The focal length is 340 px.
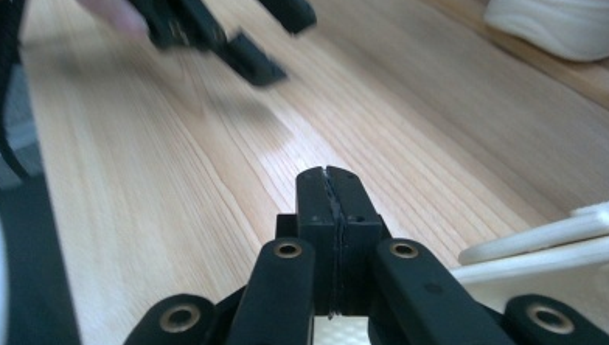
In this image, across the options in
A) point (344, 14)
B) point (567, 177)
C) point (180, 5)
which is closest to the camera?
point (180, 5)

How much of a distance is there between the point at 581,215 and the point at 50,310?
284 mm

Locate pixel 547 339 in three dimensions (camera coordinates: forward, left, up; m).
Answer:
(0.051, -0.036, -0.025)

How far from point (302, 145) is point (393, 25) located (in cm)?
14.6

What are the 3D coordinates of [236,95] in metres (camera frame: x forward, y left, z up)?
(0.235, 0.047, 0.053)

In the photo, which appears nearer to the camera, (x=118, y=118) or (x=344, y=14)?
(x=118, y=118)

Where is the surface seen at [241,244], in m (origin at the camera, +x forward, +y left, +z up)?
(0.171, 0.032, -0.037)

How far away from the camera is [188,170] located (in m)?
0.199

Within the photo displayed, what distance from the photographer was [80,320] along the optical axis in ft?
0.495

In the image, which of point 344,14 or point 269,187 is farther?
point 344,14

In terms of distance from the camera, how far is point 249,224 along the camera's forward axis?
17.7 cm

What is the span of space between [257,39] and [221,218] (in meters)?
0.161

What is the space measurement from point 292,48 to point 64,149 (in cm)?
17.4

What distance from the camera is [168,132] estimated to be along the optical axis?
216mm

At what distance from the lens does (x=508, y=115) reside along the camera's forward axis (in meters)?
0.217

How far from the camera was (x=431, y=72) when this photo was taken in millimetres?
244

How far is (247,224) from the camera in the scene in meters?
0.177

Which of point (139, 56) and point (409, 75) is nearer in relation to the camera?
point (409, 75)

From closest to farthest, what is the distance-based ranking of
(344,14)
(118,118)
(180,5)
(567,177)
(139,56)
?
1. (180,5)
2. (567,177)
3. (118,118)
4. (139,56)
5. (344,14)

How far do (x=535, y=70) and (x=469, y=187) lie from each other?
120 mm

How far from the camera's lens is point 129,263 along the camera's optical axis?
0.166m

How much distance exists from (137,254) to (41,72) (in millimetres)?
190

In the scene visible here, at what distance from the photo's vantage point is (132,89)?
0.791ft
